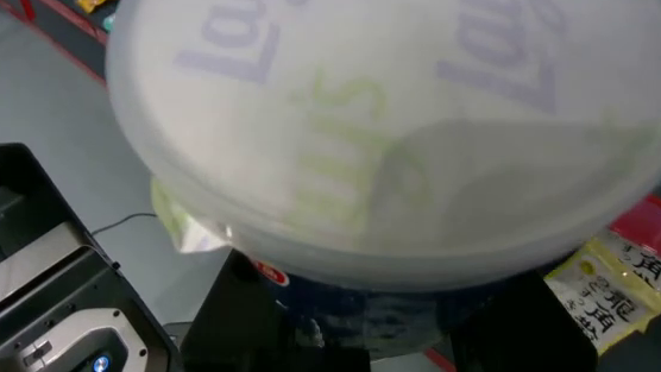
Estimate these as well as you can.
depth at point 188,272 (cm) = 129.1
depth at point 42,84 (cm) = 175.0
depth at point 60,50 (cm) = 180.8
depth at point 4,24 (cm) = 199.0
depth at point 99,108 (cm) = 164.7
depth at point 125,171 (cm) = 149.6
